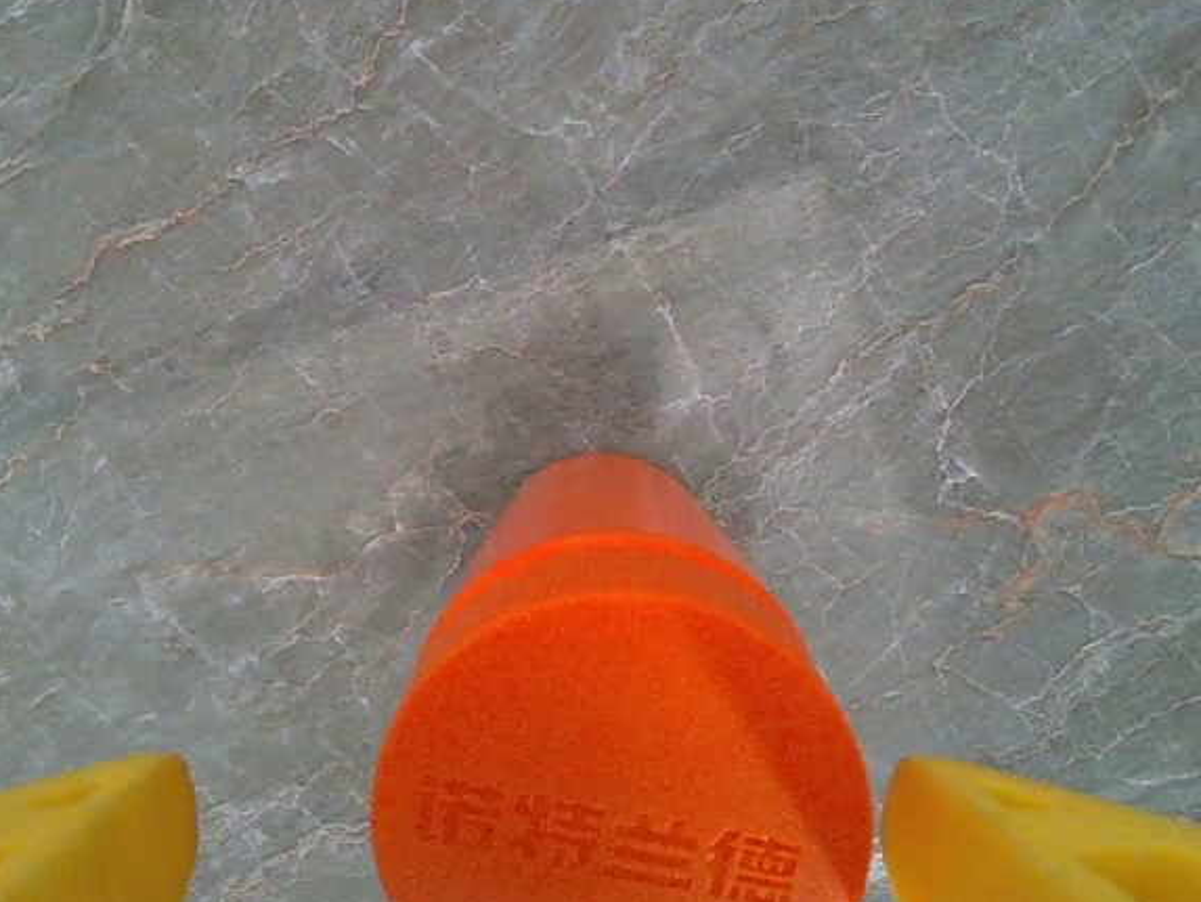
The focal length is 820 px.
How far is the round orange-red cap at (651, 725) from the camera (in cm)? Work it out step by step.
Real size ≈ 4.9 cm
Edges: (392, 725), (845, 725)
Apparent size = 845 - 392 = 453 px
Distance from the camera = focal length · real size / apparent size = 820 · 4.9 / 453 = 8.9 cm
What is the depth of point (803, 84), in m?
0.17
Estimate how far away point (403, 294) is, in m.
0.18
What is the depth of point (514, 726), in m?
0.09
